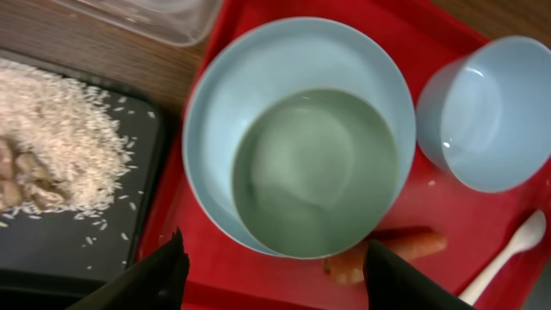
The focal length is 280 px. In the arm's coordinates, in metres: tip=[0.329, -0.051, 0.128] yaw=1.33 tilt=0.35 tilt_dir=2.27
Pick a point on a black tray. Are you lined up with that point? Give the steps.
Black tray: at (52, 263)
Going straight down, the gripper lands at: (242, 175)
Offset right in the image ≈ -0.144 m
Offset up in the image ≈ -0.069 m
Image right, in the arm's axes = (cos(yaw), sin(yaw)) = (cos(1.33), sin(1.33)) = (0.238, 0.971)
Image up, in the arm's axes = (-sin(yaw), cos(yaw)) = (-0.971, 0.238)
Move = offset right × image right + offset up × image up = -0.144 × (0.238, 0.971) + (-0.069) × (-0.971, 0.238) = (0.033, -0.156) m
Target = tip + move = (0.329, -0.051) + (0.033, -0.156) = (0.362, -0.207) m
Distance to move = √(0.033² + (-0.156)²) = 0.159 m
Lined up (within 0.02 m)? 0.159 ≥ 0.02, so no
